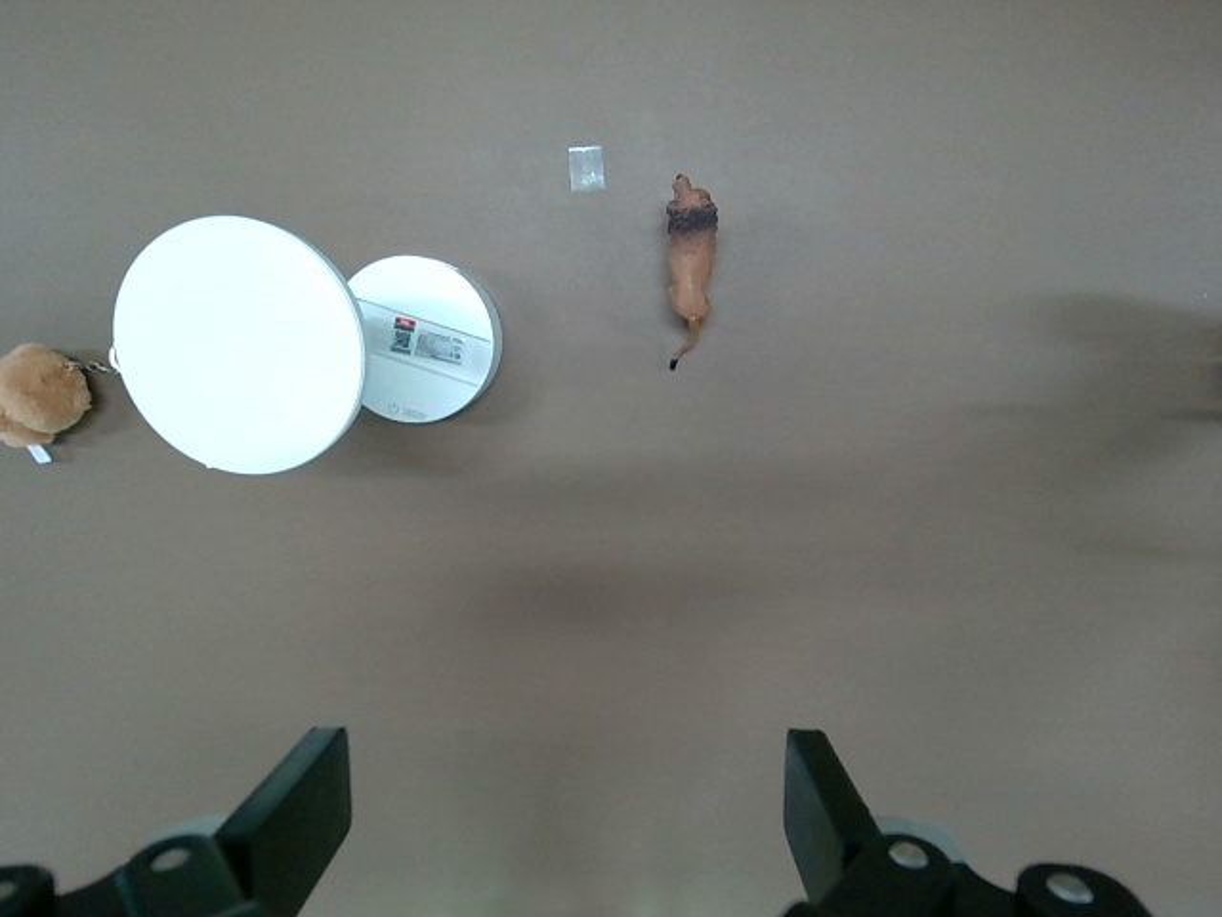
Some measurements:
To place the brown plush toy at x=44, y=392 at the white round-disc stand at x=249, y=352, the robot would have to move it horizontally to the right in the image.
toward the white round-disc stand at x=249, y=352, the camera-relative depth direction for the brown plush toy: closer
